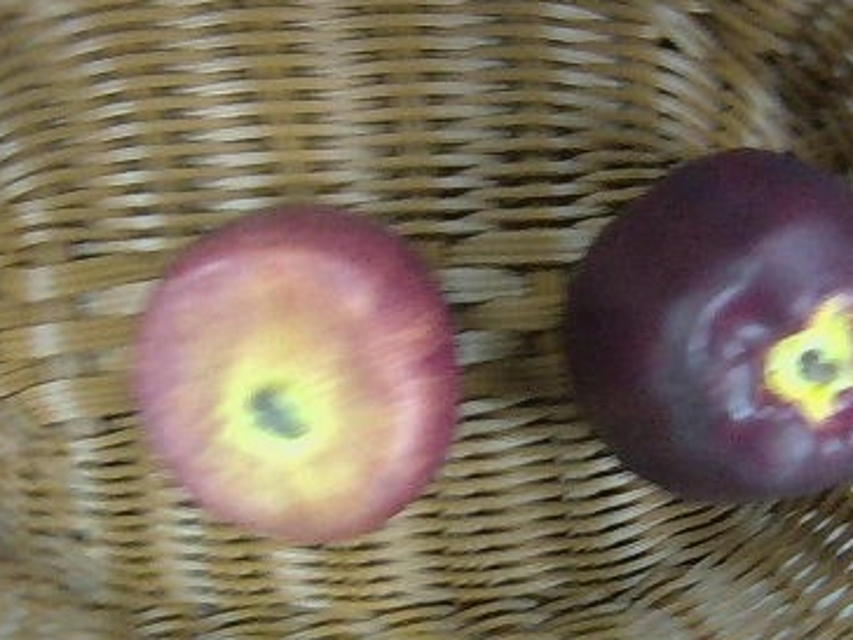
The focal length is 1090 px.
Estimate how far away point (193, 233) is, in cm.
28.3
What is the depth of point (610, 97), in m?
0.28
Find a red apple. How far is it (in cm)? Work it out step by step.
Location: (294, 350)
Edge pixels: (297, 207), (297, 540)
Span in the image = 540 - 207 = 333 px
Real span ≈ 7.1 cm
Depth = focal length · real span / span in the image = 1090 · 7.1 / 333 = 23.2 cm
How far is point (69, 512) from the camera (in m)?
0.30
